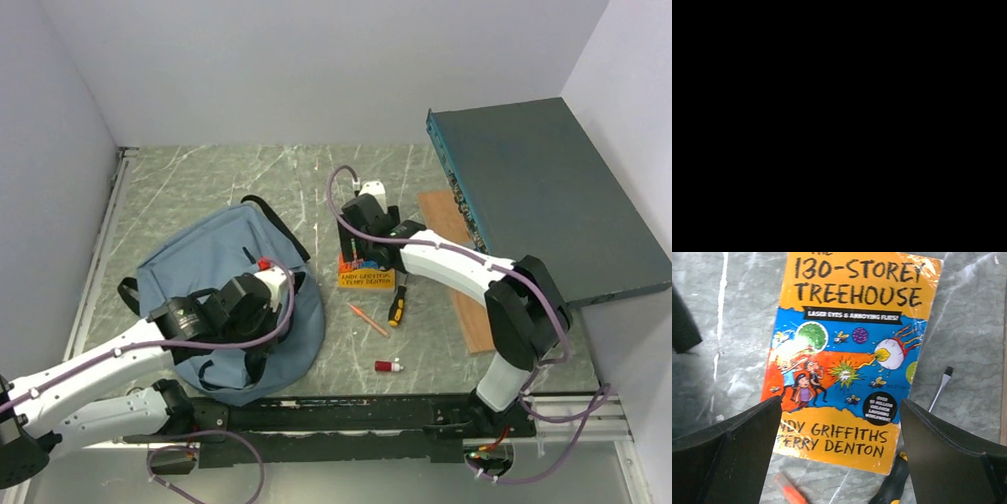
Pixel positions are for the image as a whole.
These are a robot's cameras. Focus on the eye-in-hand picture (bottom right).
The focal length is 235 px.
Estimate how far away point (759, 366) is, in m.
0.23
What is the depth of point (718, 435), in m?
0.08
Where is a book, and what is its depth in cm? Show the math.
Pixel: (853, 352)
Edge pixels: (772, 339), (915, 367)
Apparent size = sqrt((915 - 772)^2 + (367 - 339)^2) = 146 px
True size ≈ 13.0 cm
Depth = focal length * true size / apparent size = 235 * 13.0 / 146 = 20.9 cm
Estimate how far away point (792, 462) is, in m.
0.24
